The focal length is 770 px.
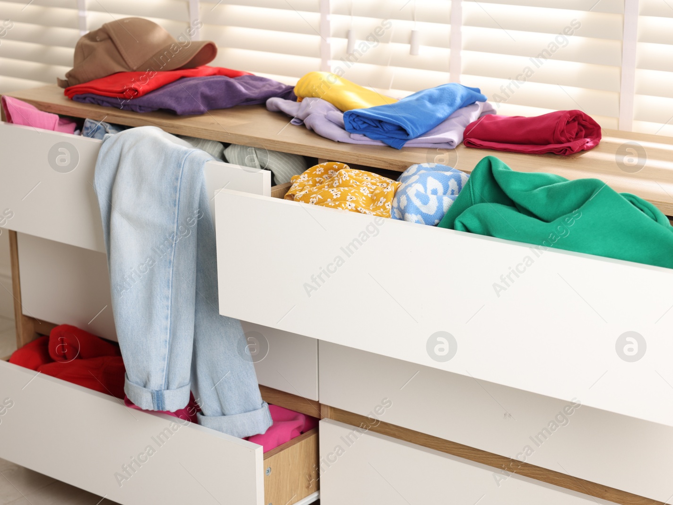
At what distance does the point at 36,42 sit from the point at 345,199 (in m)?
1.66

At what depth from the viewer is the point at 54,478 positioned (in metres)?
1.83

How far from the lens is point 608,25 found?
1.52m

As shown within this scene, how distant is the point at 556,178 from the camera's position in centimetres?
108

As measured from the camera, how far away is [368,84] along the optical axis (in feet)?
6.13

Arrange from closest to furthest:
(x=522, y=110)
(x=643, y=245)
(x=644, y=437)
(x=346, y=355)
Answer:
1. (x=643, y=245)
2. (x=644, y=437)
3. (x=346, y=355)
4. (x=522, y=110)

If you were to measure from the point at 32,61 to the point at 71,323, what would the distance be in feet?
3.49

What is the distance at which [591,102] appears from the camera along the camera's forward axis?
1587 millimetres

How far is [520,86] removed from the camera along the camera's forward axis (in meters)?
1.65

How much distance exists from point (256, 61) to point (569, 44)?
0.82 m

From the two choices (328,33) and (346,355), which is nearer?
(346,355)

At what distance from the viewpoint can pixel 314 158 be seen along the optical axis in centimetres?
153

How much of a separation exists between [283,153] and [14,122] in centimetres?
58

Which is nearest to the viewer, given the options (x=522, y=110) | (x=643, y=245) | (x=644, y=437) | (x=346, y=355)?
(x=643, y=245)

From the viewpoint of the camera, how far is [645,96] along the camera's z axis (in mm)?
1534

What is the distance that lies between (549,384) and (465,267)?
0.56 feet

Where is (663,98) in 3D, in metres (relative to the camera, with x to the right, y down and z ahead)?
(0.64, -0.30, 1.51)

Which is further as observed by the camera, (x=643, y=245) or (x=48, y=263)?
(x=48, y=263)

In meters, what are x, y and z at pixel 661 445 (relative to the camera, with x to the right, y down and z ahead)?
(0.47, 0.28, 1.10)

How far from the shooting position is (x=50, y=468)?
156cm

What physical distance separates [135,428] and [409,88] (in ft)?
3.18

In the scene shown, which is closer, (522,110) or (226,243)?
(226,243)

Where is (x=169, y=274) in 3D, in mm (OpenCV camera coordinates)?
(-279, 37, 1297)
